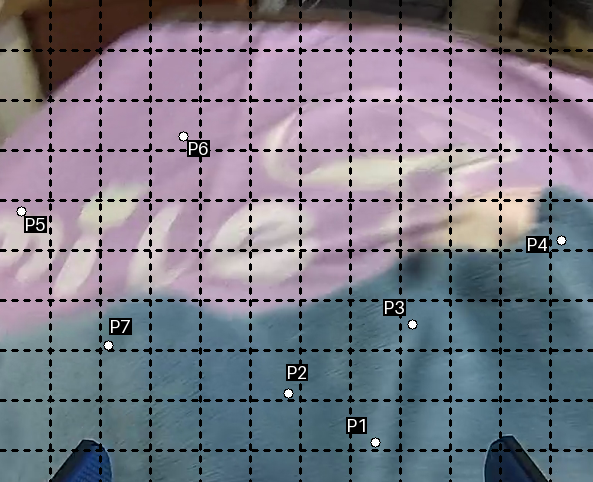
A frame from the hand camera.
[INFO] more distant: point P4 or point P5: point P5
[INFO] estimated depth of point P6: 0.296 m
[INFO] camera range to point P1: 0.131 m
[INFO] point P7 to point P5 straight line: 0.149 m
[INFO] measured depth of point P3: 0.159 m
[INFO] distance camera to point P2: 0.141 m
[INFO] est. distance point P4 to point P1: 0.110 m
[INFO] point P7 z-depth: 0.144 m
